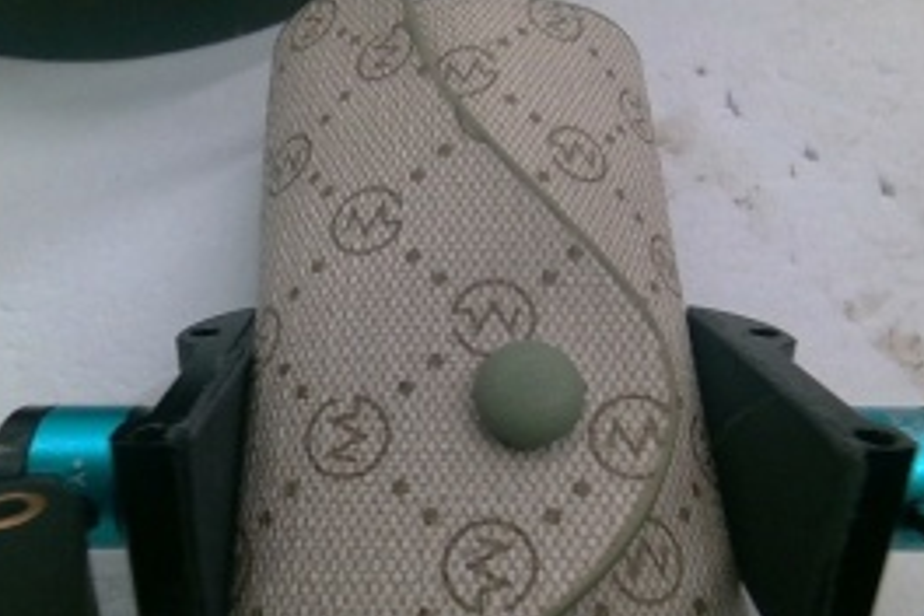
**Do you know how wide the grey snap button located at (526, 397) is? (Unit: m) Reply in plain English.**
The width across the grey snap button located at (526, 397) works out to 0.011 meters.

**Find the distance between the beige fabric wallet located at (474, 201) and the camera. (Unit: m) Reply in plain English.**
From the viewpoint of this photo, the beige fabric wallet located at (474, 201) is 0.088 meters away.

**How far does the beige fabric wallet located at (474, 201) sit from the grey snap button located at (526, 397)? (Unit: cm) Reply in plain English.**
The straight-line distance between the grey snap button located at (526, 397) and the beige fabric wallet located at (474, 201) is 2.6 centimeters.

